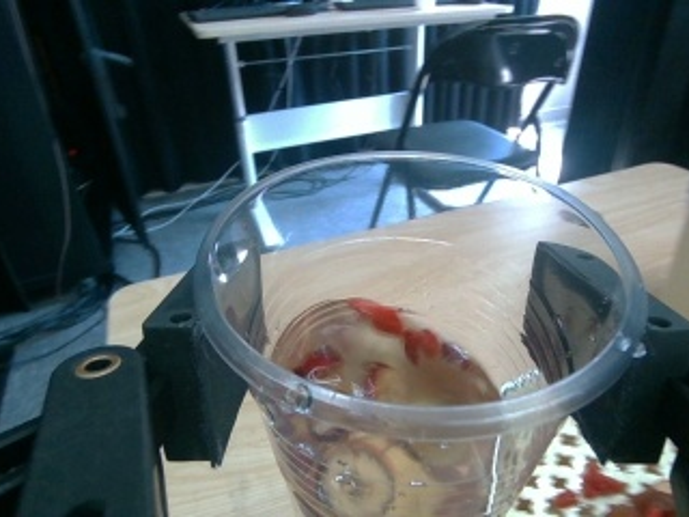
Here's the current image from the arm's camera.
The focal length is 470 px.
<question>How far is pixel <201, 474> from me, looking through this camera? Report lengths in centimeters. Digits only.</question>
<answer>30.5</answer>
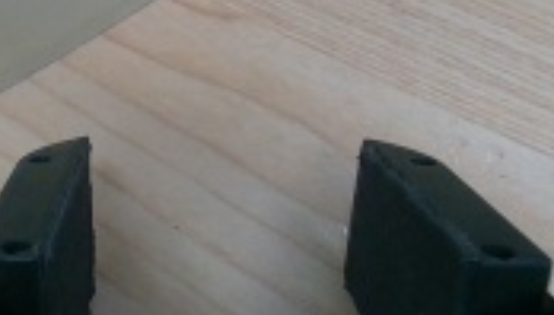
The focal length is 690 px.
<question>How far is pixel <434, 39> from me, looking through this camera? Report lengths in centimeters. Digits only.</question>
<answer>14.2</answer>
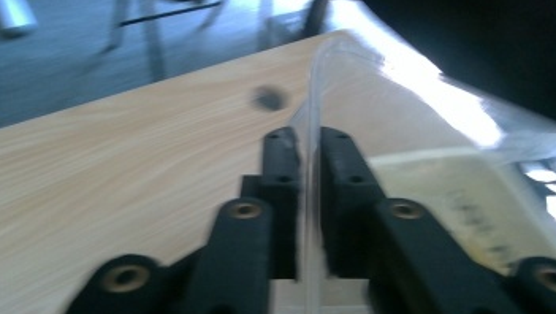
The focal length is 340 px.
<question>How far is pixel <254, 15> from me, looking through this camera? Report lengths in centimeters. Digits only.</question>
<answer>159.5</answer>
